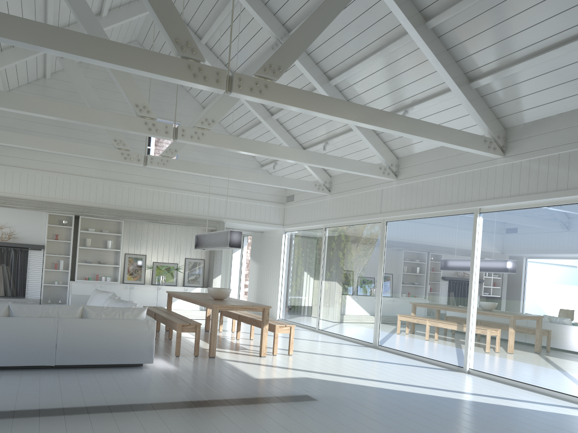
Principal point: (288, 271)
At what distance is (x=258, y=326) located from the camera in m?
8.21

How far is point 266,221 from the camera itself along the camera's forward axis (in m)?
12.8

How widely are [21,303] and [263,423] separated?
26.2ft

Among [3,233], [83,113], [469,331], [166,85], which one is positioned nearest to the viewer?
[83,113]

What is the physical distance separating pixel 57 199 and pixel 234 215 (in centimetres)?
403

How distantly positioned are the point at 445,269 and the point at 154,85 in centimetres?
792

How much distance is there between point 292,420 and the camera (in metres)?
4.30

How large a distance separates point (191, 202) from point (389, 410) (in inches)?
331

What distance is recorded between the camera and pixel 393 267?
351 inches

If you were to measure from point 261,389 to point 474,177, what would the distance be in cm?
447

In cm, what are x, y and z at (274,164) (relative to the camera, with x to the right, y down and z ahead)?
(-36, -255, 1194)

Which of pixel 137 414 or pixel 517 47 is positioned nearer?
pixel 137 414

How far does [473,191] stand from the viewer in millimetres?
7324

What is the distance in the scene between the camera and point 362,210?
9.87m

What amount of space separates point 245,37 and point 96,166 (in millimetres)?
4520

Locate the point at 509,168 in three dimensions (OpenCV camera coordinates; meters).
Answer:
(3.01, -1.39, 6.77)

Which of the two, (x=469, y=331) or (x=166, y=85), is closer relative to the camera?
(x=469, y=331)

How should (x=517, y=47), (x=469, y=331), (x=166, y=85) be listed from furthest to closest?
(x=166, y=85) > (x=469, y=331) > (x=517, y=47)

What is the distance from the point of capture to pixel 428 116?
7.60 meters

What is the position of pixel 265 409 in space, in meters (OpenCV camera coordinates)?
(-0.22, 1.28, 4.61)

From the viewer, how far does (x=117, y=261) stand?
11.7m

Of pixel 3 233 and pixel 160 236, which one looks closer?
pixel 3 233

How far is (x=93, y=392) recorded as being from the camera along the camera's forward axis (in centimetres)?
476
